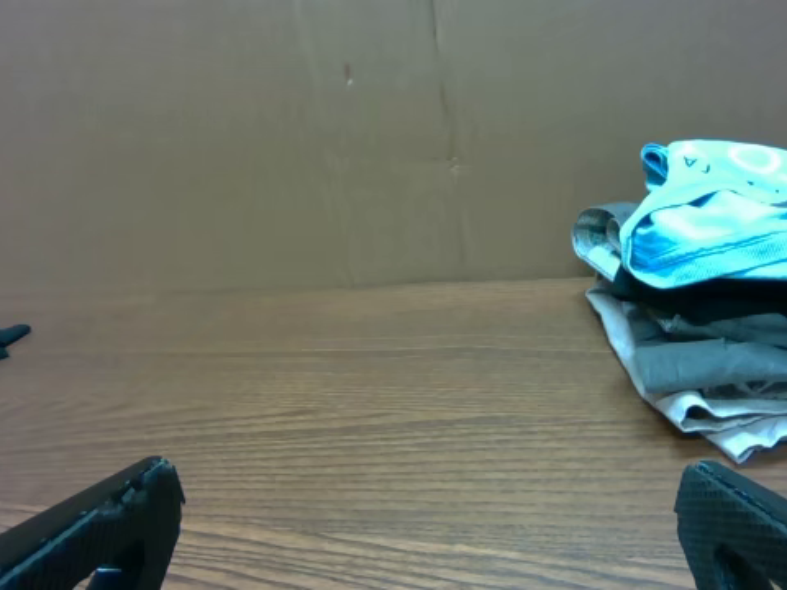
the light blue garment near (755, 212) side relative to gripper (left/right) - right
forward reach from the gripper tips to the light blue garment near (755, 212) - 24 cm
